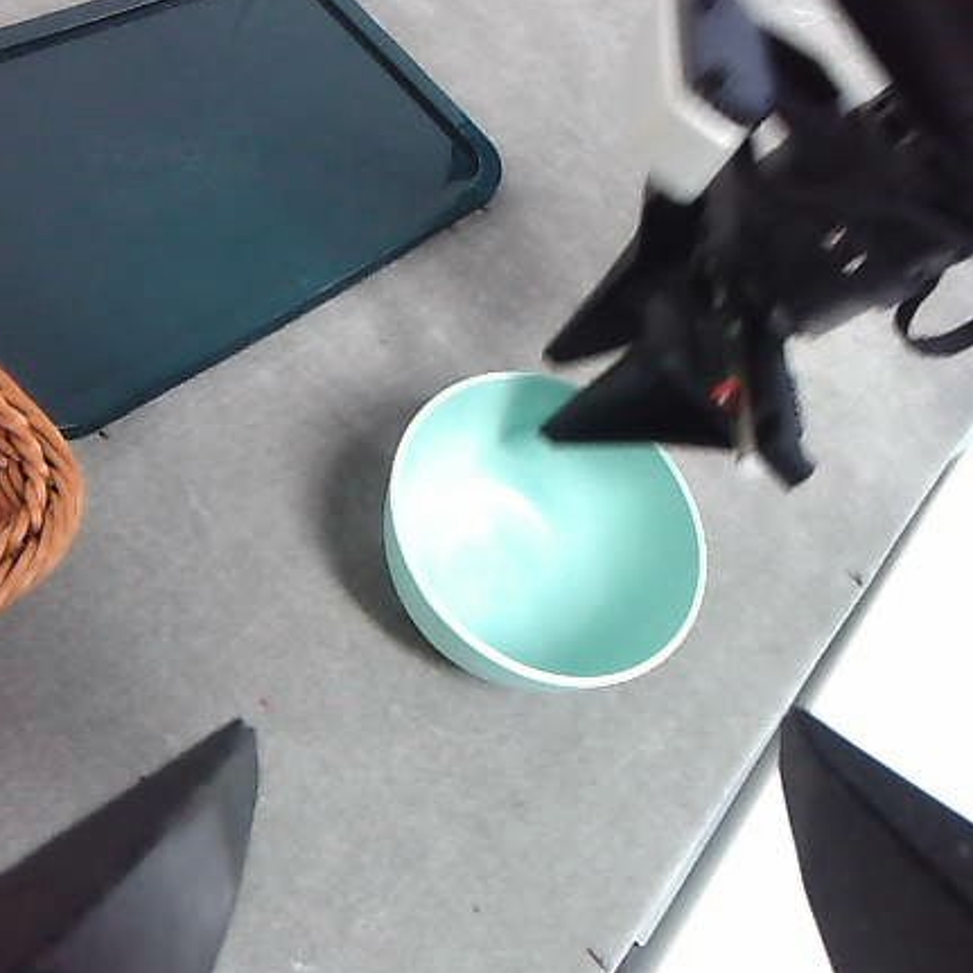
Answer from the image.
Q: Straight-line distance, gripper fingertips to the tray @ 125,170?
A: 0.365 meters.
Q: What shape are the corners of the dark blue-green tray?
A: Rounded
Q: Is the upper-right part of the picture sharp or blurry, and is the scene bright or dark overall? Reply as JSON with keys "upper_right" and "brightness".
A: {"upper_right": "blurry", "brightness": "bright"}
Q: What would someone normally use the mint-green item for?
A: It's a bowl, normally used for holding or serving food.
